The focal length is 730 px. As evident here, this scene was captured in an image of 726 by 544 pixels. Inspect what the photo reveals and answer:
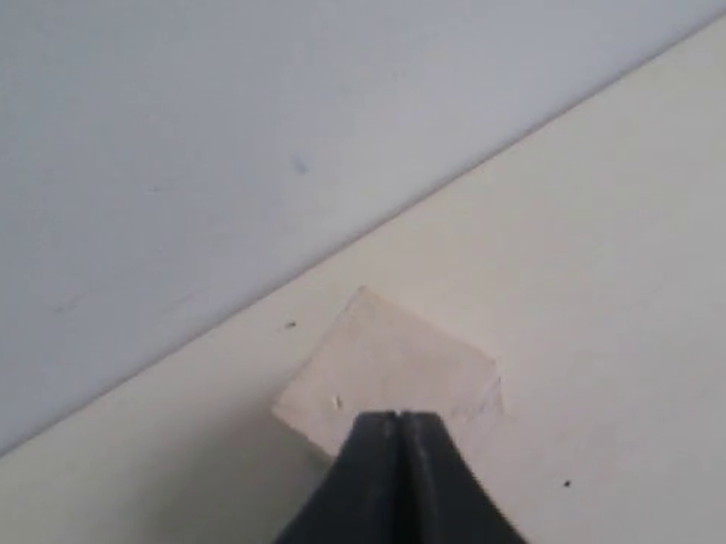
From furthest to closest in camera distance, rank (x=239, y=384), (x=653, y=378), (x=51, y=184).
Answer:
(x=239, y=384), (x=653, y=378), (x=51, y=184)

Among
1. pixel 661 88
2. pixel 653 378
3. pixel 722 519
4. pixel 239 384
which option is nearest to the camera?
pixel 722 519

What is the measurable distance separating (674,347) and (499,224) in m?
0.065

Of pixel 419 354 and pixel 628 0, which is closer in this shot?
pixel 419 354

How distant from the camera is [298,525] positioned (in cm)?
8.3

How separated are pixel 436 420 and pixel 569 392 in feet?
0.345

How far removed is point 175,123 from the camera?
0.166 meters

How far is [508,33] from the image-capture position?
0.205 meters

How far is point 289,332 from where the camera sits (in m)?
0.230

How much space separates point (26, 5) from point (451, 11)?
0.099m

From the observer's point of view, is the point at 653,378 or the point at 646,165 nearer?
the point at 653,378

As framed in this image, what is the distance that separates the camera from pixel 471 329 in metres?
0.220

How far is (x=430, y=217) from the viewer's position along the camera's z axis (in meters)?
0.242

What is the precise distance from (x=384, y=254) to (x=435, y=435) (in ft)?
0.443

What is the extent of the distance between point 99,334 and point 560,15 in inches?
6.26

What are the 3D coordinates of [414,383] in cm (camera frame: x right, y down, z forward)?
(1.2, 2.6, 17.4)

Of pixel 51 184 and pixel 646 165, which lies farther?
pixel 646 165

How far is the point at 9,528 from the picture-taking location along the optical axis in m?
0.214

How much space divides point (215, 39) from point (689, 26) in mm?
184

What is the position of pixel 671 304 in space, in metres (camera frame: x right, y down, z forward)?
(0.091, 0.009, 0.213)

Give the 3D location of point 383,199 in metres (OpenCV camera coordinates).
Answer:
(0.007, -0.023, 0.236)

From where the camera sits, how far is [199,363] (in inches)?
9.05

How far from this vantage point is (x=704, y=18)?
0.262m
